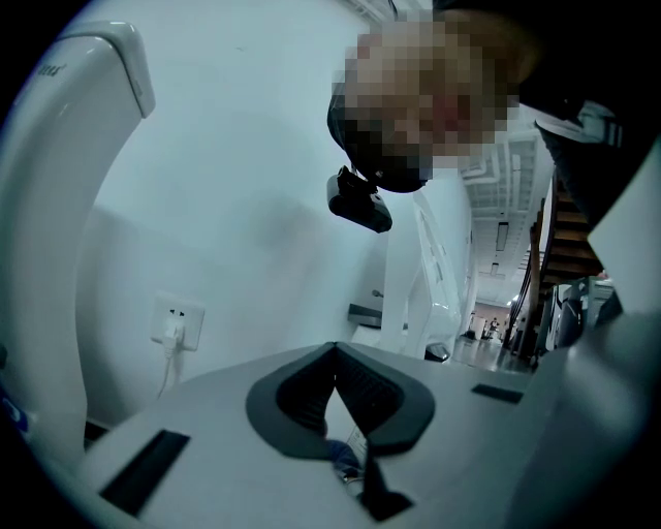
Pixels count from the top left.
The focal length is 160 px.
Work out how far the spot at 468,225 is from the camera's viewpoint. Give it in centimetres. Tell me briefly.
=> That's 169.4 centimetres.
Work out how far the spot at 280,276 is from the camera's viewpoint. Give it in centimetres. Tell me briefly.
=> That's 29.1 centimetres.
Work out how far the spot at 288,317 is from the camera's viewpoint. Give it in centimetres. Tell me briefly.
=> That's 30.4 centimetres.
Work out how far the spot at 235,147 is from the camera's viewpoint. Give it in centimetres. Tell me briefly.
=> That's 21.8 centimetres.
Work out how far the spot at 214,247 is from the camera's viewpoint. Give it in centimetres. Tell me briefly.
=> That's 22.0 centimetres.
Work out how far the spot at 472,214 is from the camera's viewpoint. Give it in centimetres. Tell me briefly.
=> That's 201.6 centimetres.
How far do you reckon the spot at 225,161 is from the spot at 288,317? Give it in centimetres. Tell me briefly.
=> About 31.9 centimetres apart.
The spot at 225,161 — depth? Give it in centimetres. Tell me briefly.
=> It's roughly 21.3 centimetres from the lens.
